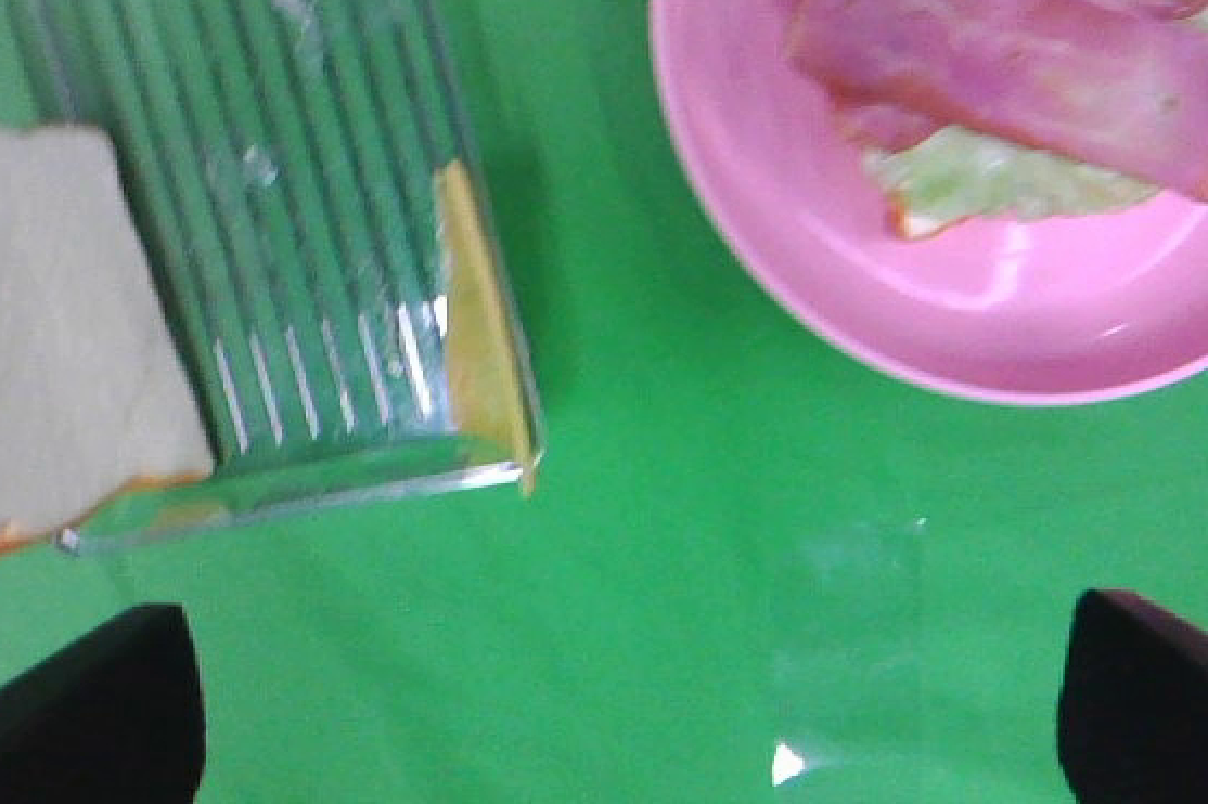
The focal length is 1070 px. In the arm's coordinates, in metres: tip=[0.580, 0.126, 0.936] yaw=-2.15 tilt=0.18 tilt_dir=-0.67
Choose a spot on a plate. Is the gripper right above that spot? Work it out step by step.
Plate: pixel (1085, 308)
Where the gripper would land: (607, 369)
Error right in the image ≈ 0.140 m
Error up in the image ≈ 0.021 m
Image right, in the arm's axes = (cos(yaw), sin(yaw)) = (cos(-2.15), sin(-2.15)) = (-0.547, -0.837)
Image up, in the arm's axes = (-sin(yaw), cos(yaw)) = (0.837, -0.547)
Move = error right * image right + error up * image up = 0.140 * (-0.547, -0.837) + 0.021 * (0.837, -0.547) = (-0.059, -0.129) m
Target = tip + move = (0.580, 0.126) + (-0.059, -0.129) = (0.521, -0.003) m
Length of the move = sqrt((-0.059)^2 + (-0.129)^2) = 0.142 m
Lined up (within 0.02 m)? 0.142 >= 0.02, so no
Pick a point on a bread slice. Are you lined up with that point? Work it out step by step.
Bread slice: pixel (68, 408)
Where the gripper would land: (607, 369)
Error right in the image ≈ -0.137 m
Error up in the image ≈ -0.004 m
Image right, in the arm's axes = (cos(yaw), sin(yaw)) = (cos(-2.15), sin(-2.15)) = (-0.547, -0.837)
Image up, in the arm's axes = (-sin(yaw), cos(yaw)) = (0.837, -0.547)
Move = error right * image right + error up * image up = -0.137 * (-0.547, -0.837) + (-0.004) * (0.837, -0.547) = (0.072, 0.117) m
Target = tip + move = (0.580, 0.126) + (0.072, 0.117) = (0.652, 0.243) m
Length of the move = sqrt(0.072^2 + 0.117^2) = 0.137 m
Lined up (within 0.02 m)? 0.137 >= 0.02, so no
